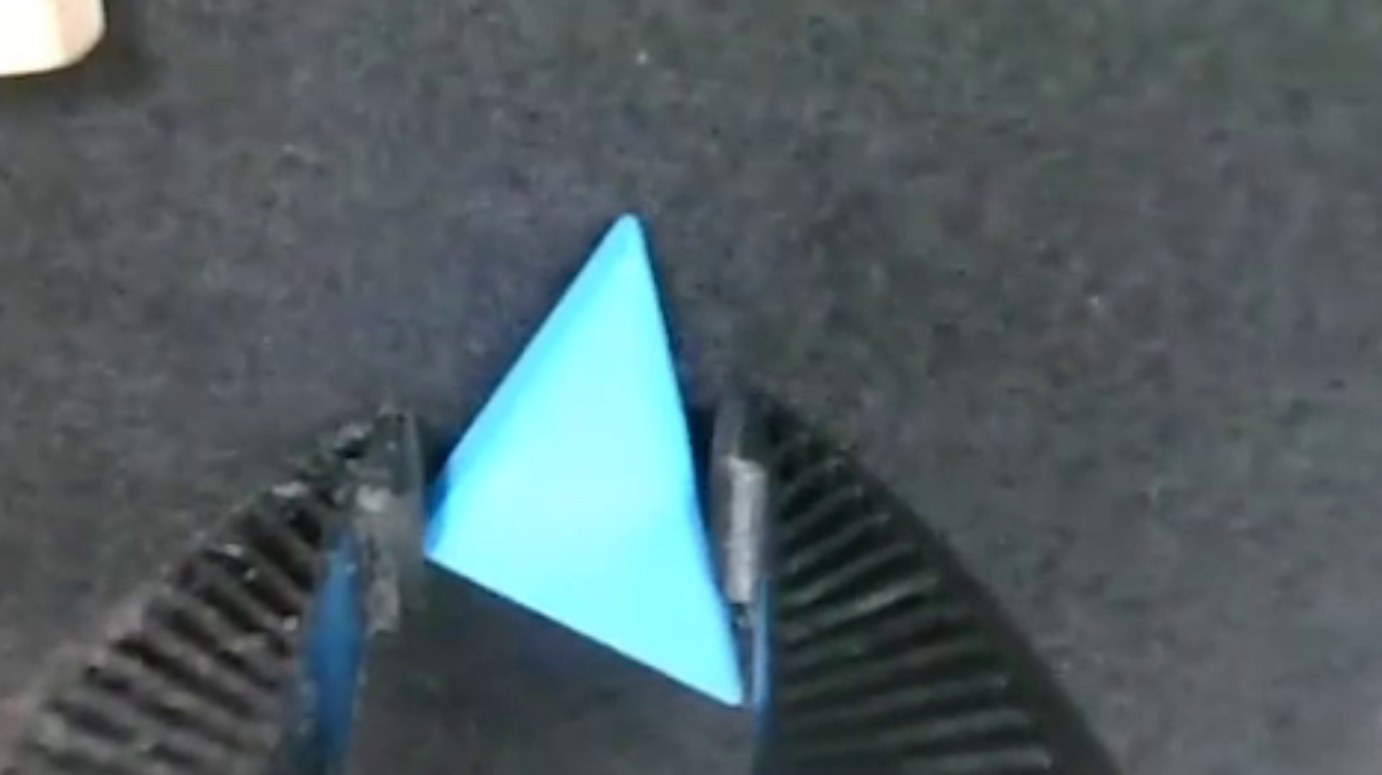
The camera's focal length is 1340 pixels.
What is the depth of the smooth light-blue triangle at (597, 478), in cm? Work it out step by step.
Physical span ≈ 2.4 cm
Edge pixels: (429, 515), (692, 458)
Span in the image = √((692 − 429)² + (515 − 458)²) = 269 px
Distance from the camera = focal length × physical span ÷ span in the image = 1340 × 2.4 ÷ 269 = 12.0 cm
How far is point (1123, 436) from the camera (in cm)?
11.9
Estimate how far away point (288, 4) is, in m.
0.103
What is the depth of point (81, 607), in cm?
13.0
